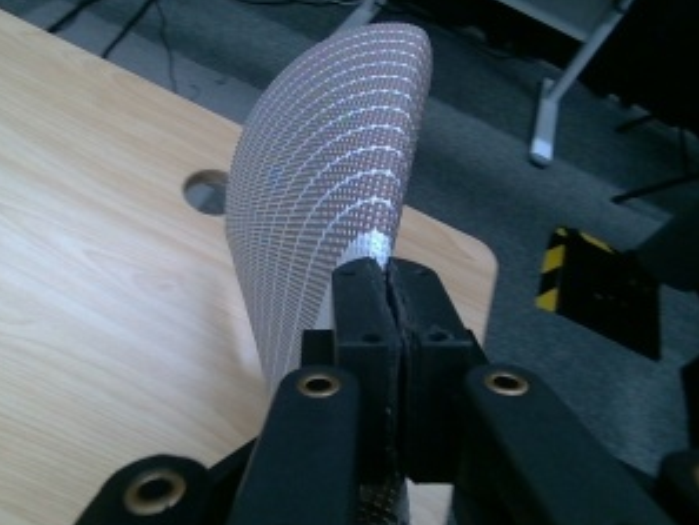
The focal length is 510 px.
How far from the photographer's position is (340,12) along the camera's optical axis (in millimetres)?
1823

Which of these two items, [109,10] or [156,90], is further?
[109,10]

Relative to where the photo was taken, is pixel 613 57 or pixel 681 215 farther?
pixel 613 57

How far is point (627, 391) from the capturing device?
1.26 meters

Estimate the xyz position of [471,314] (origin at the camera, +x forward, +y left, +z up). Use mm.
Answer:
(429, -102, -43)

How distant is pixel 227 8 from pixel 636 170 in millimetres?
1501

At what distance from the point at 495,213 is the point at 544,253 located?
0.575ft

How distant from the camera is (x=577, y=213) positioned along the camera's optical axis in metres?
1.58

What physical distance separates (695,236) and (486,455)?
1.34m

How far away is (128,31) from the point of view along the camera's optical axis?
4.693 feet

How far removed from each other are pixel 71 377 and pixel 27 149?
0.19 m

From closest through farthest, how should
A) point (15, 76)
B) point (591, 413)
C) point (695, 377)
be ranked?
point (15, 76) → point (591, 413) → point (695, 377)

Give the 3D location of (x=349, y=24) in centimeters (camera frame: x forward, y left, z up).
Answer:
(172.2, 0.1, 80.2)

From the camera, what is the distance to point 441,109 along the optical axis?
166.5 centimetres

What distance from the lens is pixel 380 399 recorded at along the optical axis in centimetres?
7.7

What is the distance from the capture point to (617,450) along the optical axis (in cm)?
115.5

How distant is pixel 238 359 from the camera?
1.138ft

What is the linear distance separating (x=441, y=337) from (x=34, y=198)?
382 millimetres

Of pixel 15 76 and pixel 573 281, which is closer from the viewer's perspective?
pixel 15 76

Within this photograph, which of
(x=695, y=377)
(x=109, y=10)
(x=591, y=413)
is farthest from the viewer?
(x=109, y=10)

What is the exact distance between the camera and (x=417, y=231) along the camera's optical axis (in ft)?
1.52

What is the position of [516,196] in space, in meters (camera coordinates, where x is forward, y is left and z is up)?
(1.541, -0.498, 0.197)

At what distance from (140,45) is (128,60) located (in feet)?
0.25
